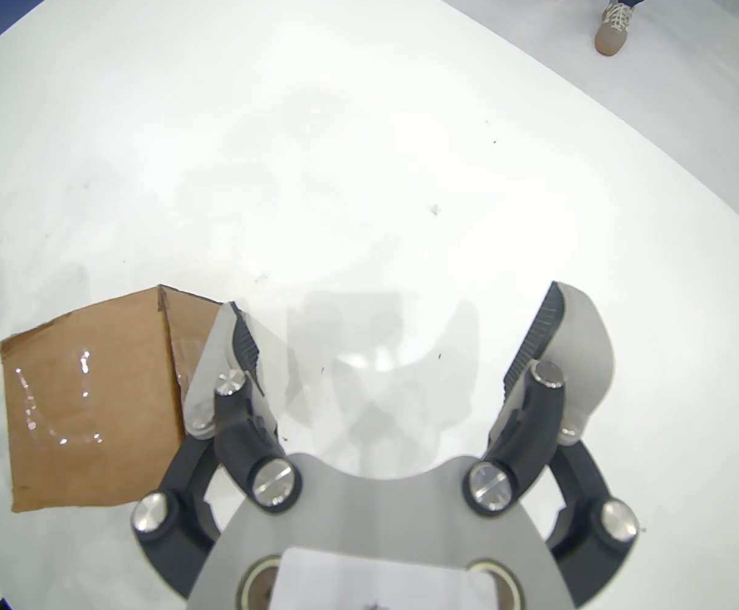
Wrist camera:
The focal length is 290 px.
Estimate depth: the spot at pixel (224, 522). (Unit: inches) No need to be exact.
7

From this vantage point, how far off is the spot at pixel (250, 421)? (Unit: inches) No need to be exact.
3

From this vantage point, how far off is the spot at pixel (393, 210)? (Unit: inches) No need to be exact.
8

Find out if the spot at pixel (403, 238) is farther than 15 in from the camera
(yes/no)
No

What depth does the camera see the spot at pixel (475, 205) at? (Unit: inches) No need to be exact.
8

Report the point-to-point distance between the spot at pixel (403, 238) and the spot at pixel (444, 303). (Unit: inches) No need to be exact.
2

